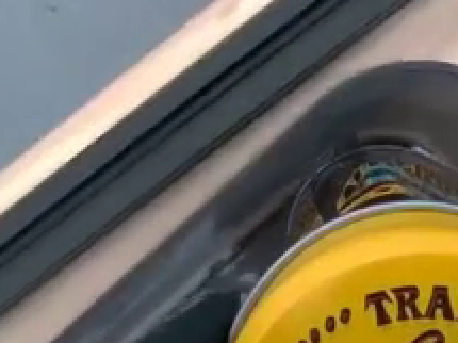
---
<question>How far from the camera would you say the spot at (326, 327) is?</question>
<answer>7.2 cm</answer>
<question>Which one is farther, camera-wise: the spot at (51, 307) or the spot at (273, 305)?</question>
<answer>The spot at (51, 307)</answer>
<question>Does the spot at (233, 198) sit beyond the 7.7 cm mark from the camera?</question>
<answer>Yep</answer>
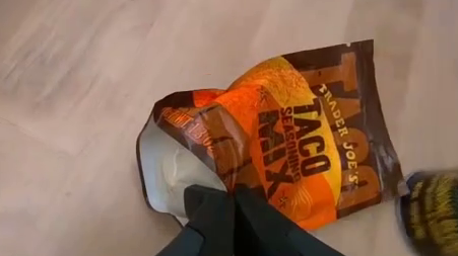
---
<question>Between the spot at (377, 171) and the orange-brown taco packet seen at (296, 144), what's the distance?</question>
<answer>4.9 cm</answer>
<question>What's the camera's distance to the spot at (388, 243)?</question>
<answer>16.2 cm</answer>
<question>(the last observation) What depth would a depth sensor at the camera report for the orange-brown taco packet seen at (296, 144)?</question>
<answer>13.1 cm</answer>
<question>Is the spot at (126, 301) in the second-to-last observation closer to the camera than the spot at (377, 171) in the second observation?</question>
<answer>Nope</answer>
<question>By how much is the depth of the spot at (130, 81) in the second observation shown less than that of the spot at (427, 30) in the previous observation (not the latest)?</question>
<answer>4.6 cm</answer>
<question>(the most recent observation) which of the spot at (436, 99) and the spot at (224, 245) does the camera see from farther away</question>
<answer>The spot at (436, 99)</answer>
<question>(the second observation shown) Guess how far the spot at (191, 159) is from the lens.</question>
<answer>10.1 cm</answer>
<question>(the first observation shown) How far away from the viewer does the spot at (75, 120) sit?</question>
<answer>19.6 cm</answer>
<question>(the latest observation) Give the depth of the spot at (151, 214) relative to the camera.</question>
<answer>12.7 cm</answer>
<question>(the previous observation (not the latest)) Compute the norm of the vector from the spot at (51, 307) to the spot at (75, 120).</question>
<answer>5.3 cm</answer>
